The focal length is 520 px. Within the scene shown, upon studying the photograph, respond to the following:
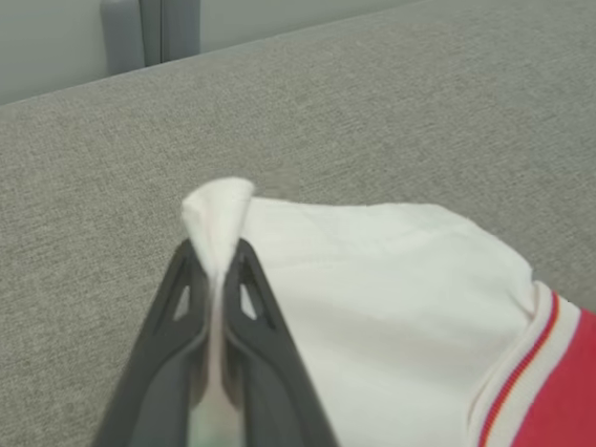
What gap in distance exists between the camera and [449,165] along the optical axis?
0.236 m

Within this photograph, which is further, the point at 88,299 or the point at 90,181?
the point at 90,181

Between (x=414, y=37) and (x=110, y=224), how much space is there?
20.9 centimetres

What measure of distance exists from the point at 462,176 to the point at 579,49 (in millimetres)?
140

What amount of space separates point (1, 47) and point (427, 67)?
0.384 metres

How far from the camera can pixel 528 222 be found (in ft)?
0.739

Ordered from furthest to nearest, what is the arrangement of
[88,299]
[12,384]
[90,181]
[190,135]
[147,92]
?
[147,92] > [190,135] > [90,181] > [88,299] > [12,384]

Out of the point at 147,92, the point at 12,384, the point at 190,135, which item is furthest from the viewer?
the point at 147,92

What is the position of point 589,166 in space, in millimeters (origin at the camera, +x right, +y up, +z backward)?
(127, 25, -252)

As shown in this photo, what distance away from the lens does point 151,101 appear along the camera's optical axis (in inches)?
9.45

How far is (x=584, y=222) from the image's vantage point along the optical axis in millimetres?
232

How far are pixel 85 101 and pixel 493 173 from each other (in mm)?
190

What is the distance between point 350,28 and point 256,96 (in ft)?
0.314

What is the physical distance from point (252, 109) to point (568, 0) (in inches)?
9.41

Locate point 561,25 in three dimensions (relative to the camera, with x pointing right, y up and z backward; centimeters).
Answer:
(15.3, 11.6, -33.1)

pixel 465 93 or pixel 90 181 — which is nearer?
pixel 90 181

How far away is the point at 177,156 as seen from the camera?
213 mm

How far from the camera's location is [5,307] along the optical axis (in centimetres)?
15.9

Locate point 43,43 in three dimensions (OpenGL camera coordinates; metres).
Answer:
(-0.245, 0.177, -0.463)

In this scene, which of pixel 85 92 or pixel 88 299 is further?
pixel 85 92

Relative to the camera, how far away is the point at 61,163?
0.202m

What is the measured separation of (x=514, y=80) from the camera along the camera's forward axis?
0.283 meters

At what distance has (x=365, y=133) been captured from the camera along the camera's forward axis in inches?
9.44
